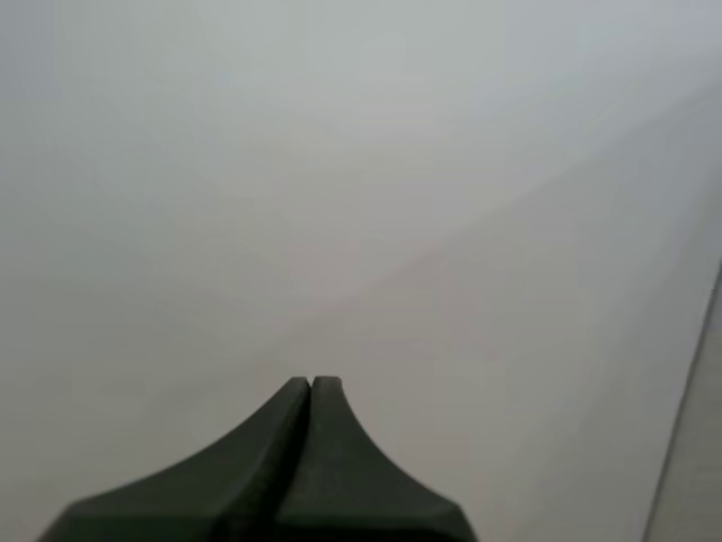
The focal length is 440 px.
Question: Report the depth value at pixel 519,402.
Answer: 0.390 meters

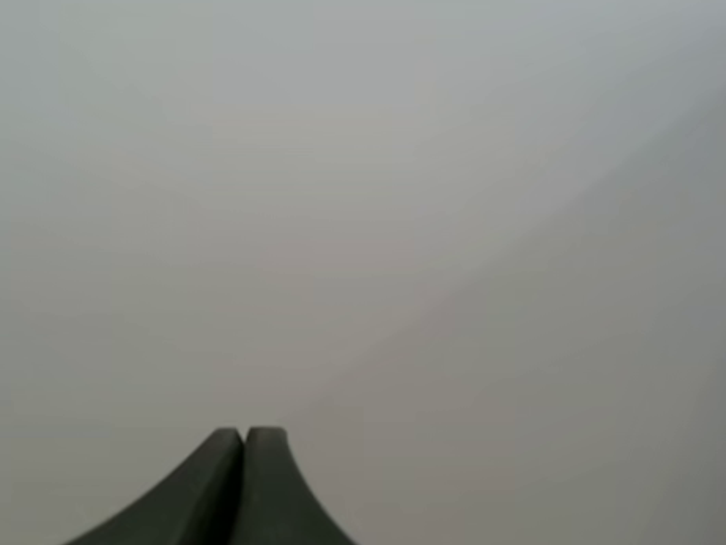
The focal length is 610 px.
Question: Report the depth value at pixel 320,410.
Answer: 0.417 meters

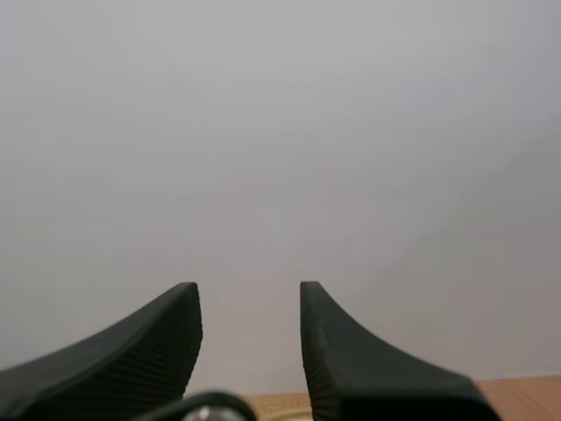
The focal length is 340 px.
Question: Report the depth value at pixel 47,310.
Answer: 0.443 meters

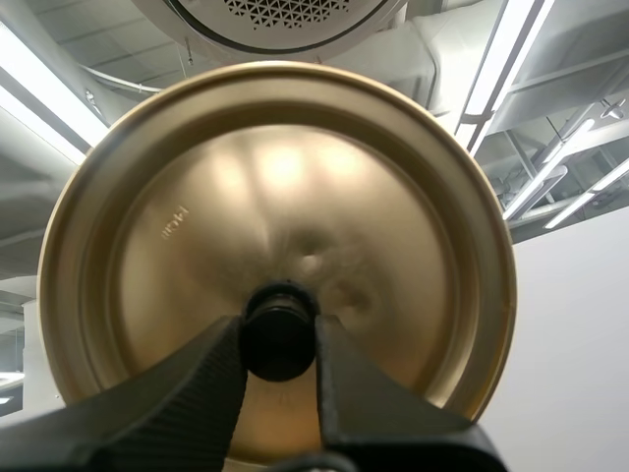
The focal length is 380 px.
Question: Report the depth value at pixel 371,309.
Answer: 0.158 meters

